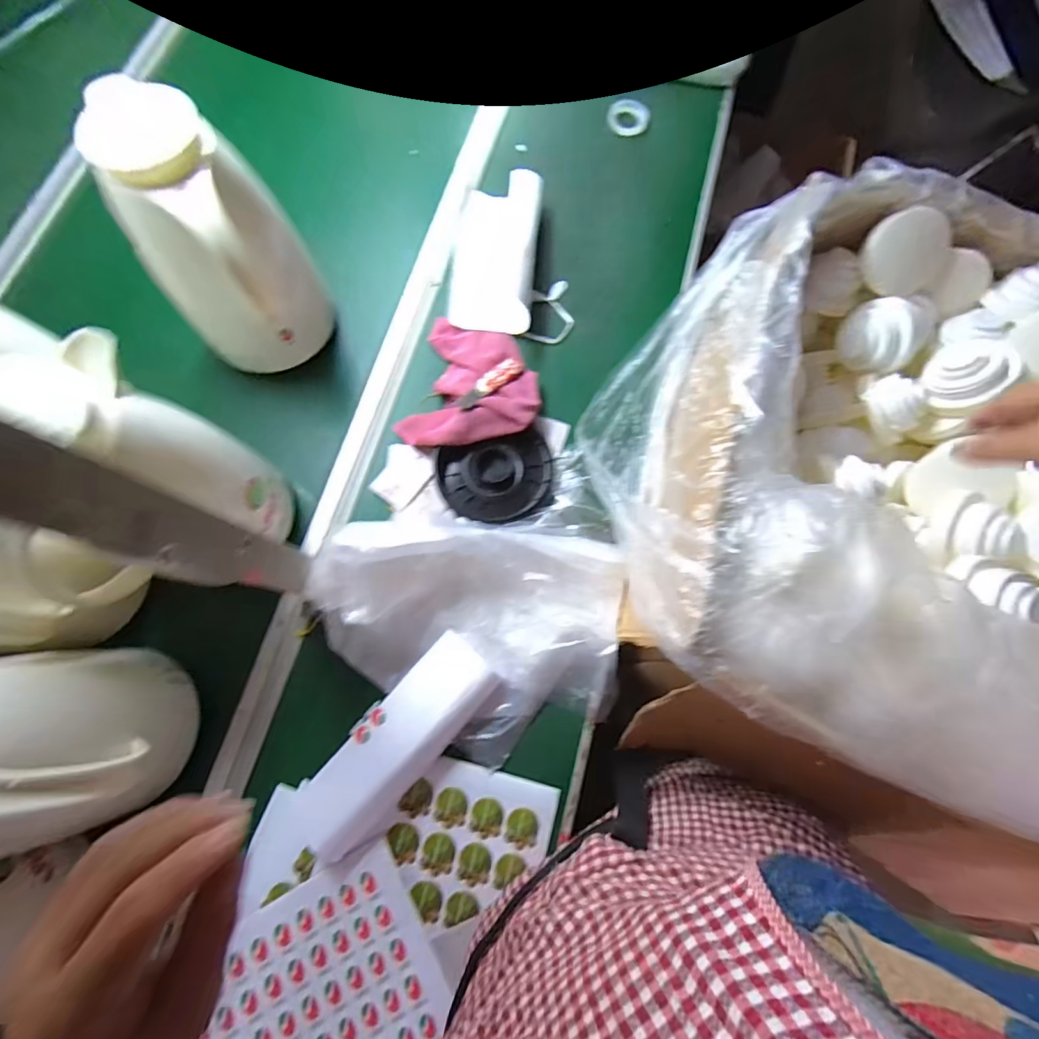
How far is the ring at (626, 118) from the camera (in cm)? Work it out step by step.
Edges: (606, 117), (651, 117)
True size: about 7.0 cm
Apparent size = 651 - 606 = 45 px
Focal length: about 480 px
Depth = focal length * true size / apparent size = 480 * 7.0 / 45 = 74.7 cm
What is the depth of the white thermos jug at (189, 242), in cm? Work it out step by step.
Edges: (104, 76), (298, 366)
True size: about 36.7 cm
Apparent size = sqrt((298 - 104)^2 + (366 - 76)^2) = 349 px
Depth = focal length * true size / apparent size = 480 * 36.7 / 349 = 50.5 cm
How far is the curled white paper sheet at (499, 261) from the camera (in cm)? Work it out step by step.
Edges: (516, 169), (500, 333)
True size: about 22.5 cm
Apparent size = sqrt((516 - 500)^2 + (333 - 169)^2) = 165 px
Depth = focal length * true size / apparent size = 480 * 22.5 / 165 = 65.5 cm
